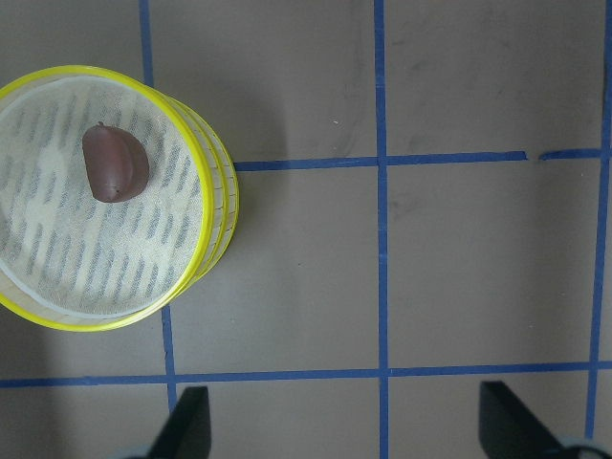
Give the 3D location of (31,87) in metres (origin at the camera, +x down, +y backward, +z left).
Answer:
(-0.114, -0.359, 0.229)

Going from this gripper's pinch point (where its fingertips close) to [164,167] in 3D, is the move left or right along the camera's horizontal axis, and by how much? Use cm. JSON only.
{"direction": "left", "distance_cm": 14.1}

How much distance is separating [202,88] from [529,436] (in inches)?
17.31

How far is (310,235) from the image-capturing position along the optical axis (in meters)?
0.485

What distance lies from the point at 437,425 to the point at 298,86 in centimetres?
41.3

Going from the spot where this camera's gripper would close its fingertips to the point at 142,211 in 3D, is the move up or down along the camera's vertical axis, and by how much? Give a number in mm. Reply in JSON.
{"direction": "up", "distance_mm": 73}

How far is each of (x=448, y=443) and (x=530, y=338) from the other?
0.510ft

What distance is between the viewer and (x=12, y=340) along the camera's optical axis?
0.507 meters

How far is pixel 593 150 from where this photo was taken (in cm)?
46.6

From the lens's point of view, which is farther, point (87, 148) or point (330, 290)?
point (330, 290)

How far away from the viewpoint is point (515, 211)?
47.7 centimetres

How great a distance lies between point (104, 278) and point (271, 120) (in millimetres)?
227

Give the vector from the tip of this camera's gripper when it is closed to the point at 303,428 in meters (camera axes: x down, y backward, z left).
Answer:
(0.176, -0.356, 0.020)

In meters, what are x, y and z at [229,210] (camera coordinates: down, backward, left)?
(-0.015, -0.426, 0.080)

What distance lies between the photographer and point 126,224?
40.0 centimetres

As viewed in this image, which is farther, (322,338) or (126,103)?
(322,338)

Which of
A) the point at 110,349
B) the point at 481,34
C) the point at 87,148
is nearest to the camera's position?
the point at 87,148

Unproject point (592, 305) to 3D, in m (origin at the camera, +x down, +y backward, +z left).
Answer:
(0.088, -0.490, -0.312)

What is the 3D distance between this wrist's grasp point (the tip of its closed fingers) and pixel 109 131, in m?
0.304

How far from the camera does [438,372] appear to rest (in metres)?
0.503

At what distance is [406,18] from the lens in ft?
1.483

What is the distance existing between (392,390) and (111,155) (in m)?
0.385

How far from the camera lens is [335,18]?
1.486 feet

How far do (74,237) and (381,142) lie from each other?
314 mm

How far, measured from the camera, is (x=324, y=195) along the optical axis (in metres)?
0.479

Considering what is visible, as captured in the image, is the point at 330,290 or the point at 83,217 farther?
the point at 330,290

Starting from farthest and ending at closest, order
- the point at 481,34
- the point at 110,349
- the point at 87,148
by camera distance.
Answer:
the point at 110,349 > the point at 481,34 > the point at 87,148
